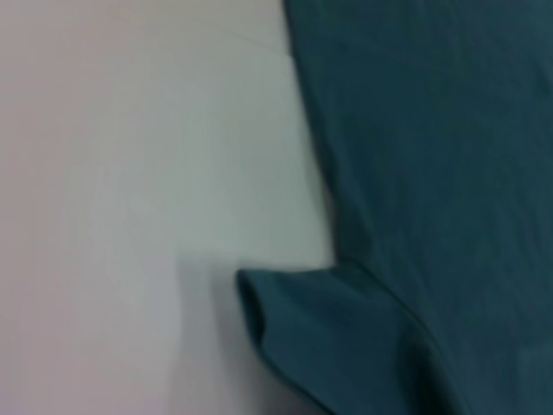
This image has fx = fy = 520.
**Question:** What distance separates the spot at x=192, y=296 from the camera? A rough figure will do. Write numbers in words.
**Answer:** Twenty-two centimetres

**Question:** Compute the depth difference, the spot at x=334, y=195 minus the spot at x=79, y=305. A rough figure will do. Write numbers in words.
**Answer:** Ten centimetres

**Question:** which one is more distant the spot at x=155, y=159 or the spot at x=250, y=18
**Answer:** The spot at x=250, y=18

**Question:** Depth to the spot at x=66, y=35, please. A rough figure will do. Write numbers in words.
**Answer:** Twenty-six centimetres

